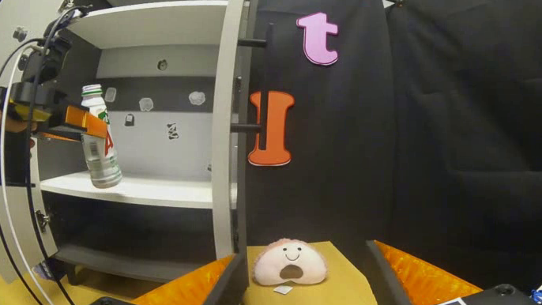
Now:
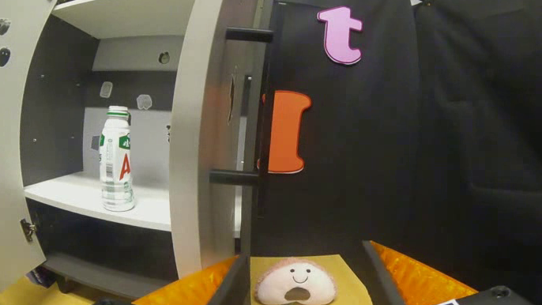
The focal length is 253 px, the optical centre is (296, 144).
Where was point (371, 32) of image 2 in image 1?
[347, 34]
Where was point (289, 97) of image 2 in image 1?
[274, 96]
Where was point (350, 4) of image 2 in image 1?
[326, 10]
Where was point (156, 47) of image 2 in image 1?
[154, 56]
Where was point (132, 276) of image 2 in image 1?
[145, 261]
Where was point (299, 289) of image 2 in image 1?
[292, 266]
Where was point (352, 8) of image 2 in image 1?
[328, 13]
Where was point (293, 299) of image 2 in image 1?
[288, 278]
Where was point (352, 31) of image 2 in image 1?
[329, 34]
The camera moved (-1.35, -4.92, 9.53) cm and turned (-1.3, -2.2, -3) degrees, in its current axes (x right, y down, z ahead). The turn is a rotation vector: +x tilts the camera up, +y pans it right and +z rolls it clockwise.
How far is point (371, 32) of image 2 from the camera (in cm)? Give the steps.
Match in image 1: (347, 34)
Lens distortion: too large to triangulate
Depth by eye ≈ 97.6 cm
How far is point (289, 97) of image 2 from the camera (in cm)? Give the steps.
Match in image 1: (274, 96)
Lens distortion: too large to triangulate
Depth by eye ≈ 84.9 cm
